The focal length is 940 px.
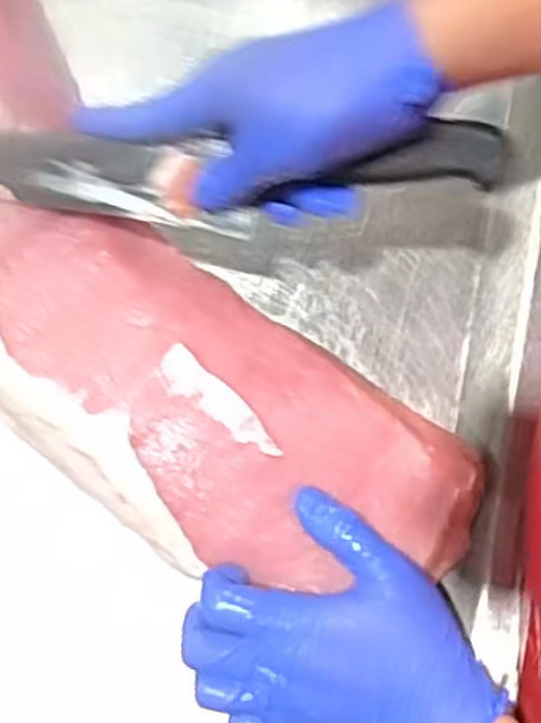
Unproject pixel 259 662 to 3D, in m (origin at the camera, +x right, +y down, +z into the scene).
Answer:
(-0.005, 0.142, 0.444)

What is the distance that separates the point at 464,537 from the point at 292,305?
0.162 m

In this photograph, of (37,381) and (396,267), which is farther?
(396,267)

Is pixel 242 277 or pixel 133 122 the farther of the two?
pixel 242 277

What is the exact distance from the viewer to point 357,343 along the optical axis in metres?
0.545

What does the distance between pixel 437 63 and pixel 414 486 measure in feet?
0.676

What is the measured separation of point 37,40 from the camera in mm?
527

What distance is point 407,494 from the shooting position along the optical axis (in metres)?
0.481

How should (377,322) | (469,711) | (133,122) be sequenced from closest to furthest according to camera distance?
(469,711) < (133,122) < (377,322)

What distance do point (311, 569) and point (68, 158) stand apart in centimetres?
24.2

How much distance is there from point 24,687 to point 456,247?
351mm

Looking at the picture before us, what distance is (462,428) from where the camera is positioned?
53.0 cm

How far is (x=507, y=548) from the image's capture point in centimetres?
50.1

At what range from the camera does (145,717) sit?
51.7 cm

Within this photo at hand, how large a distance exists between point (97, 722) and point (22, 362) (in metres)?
0.202

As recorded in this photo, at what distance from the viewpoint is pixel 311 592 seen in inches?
18.51

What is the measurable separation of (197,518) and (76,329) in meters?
0.116

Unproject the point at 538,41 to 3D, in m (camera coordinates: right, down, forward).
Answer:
(0.111, -0.132, 0.392)

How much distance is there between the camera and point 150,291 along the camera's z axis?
48.8 centimetres

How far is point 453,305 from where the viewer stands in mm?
554

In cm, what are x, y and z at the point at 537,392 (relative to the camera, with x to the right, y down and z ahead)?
(14.7, 1.7, 52.1)

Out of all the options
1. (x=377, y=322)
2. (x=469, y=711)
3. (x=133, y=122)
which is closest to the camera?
(x=469, y=711)
